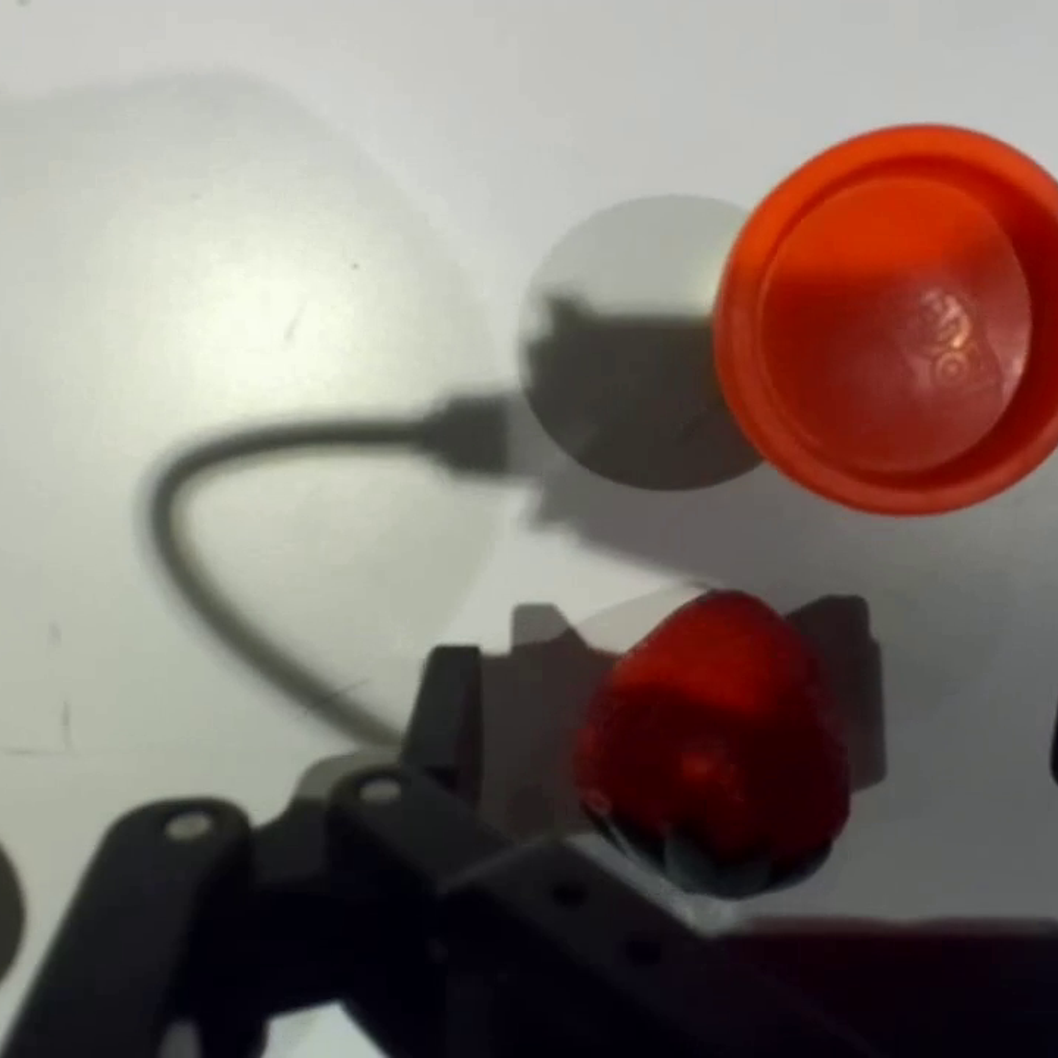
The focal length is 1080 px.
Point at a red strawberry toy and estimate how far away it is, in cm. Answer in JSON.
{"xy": [716, 733], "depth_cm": 16.7}
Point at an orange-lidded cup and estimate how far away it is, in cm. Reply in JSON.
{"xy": [910, 324], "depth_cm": 14.6}
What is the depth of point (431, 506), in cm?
19.7
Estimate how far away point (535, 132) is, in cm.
18.9
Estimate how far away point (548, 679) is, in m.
0.203
